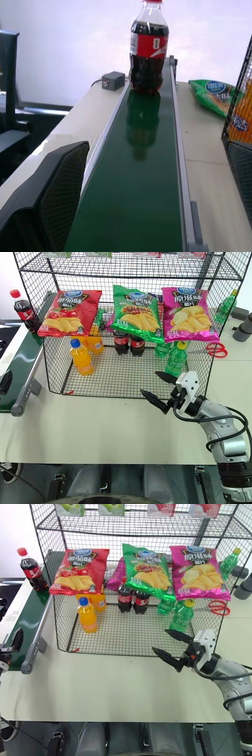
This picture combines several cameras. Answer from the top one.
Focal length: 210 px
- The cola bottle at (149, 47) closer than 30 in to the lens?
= Yes
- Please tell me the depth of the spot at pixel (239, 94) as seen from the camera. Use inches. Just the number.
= 12.7
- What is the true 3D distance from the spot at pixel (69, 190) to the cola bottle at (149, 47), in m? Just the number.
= 0.286
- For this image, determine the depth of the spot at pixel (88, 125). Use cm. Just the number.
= 42.1
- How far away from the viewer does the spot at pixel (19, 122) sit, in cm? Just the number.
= 75.8
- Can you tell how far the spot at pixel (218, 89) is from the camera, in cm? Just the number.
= 54.3
